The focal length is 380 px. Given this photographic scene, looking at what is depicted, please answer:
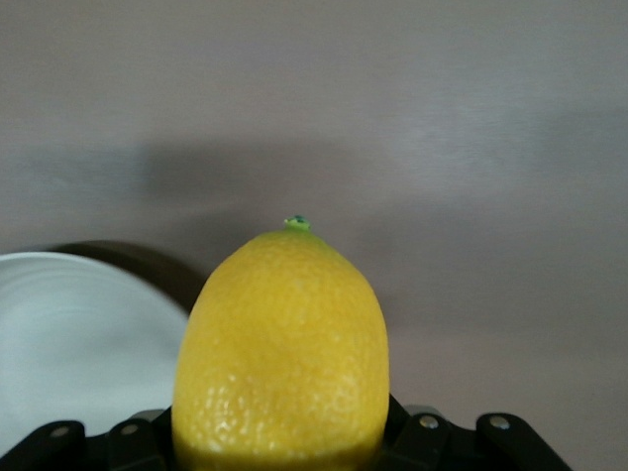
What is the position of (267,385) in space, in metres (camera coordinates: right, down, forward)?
(-0.011, 0.037, 0.094)

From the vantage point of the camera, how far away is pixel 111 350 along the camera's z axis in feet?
0.711

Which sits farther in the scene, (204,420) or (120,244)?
(120,244)

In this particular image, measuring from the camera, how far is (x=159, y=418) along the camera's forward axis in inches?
4.60

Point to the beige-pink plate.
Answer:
(67,334)

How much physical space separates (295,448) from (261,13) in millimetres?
188

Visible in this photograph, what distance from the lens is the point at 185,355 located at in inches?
4.24

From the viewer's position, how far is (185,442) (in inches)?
3.79

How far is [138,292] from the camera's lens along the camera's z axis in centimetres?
20.4

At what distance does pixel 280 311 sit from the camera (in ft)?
0.332

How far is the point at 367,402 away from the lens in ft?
0.332

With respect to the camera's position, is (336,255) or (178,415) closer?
(178,415)

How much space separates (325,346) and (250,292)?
25 millimetres

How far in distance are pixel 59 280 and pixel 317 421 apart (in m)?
0.179

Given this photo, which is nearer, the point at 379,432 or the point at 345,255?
the point at 379,432

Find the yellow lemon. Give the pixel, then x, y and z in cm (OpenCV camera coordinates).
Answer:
(284, 345), at (-0.7, 2.8, 9.8)

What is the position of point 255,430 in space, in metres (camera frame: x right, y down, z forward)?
(-0.014, 0.047, 0.091)

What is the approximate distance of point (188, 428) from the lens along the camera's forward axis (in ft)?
0.317

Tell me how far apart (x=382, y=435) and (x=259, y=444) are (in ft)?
0.126
